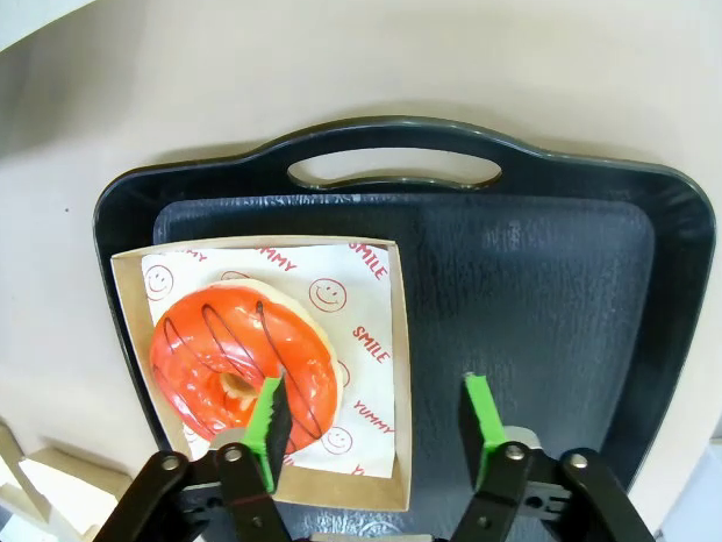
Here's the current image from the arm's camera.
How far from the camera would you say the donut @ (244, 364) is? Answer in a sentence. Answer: The depth of the donut @ (244, 364) is 0.172 metres.
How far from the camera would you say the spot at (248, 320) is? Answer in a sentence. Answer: The depth of the spot at (248, 320) is 0.168 metres.
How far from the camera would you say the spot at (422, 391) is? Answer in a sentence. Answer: The depth of the spot at (422, 391) is 0.209 metres.
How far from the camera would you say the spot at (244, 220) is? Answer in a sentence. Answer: The depth of the spot at (244, 220) is 0.190 metres.
